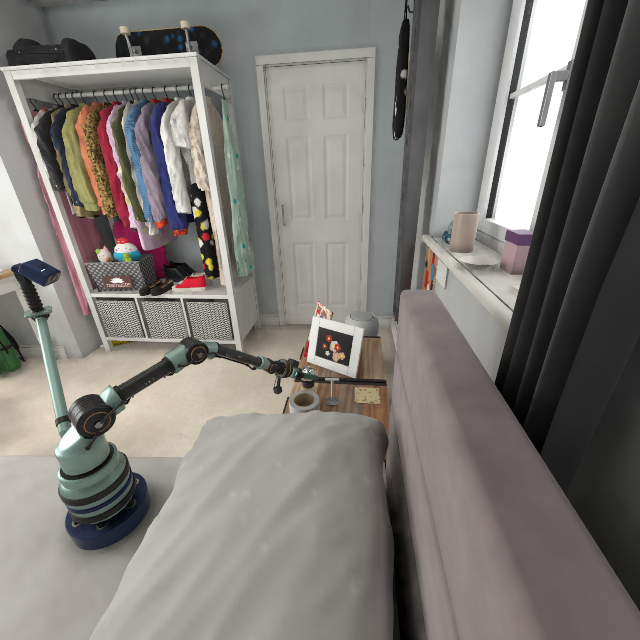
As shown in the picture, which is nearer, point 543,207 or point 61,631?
point 543,207

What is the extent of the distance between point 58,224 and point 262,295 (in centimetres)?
155.9

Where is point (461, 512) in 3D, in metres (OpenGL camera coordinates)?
(0.128, -0.174, -0.284)

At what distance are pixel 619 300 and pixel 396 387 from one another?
1.594 ft

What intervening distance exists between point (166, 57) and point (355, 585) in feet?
7.807

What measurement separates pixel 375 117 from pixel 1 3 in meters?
2.415

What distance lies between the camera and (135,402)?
2.043 meters

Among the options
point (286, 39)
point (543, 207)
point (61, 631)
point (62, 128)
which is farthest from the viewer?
point (286, 39)

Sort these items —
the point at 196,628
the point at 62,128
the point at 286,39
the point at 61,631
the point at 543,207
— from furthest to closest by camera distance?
the point at 286,39 > the point at 62,128 > the point at 61,631 > the point at 196,628 > the point at 543,207

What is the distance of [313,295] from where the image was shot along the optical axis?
287.0 cm

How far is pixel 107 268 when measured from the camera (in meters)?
2.361

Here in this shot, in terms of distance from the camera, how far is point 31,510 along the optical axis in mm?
824

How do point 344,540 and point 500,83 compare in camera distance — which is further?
point 500,83

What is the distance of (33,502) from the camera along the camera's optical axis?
84.5 cm

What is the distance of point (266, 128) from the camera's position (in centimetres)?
232.1

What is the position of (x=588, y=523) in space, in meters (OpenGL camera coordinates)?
(0.391, -0.297, -0.460)

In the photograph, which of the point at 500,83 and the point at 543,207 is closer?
the point at 543,207

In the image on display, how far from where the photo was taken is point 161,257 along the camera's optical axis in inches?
104.29

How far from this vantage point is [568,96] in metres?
0.327

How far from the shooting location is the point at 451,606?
316 millimetres

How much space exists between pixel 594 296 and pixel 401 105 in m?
1.510

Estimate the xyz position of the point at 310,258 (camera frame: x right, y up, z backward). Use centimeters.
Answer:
(-8.2, 53.1, -272.3)

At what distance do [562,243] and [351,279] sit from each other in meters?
2.441
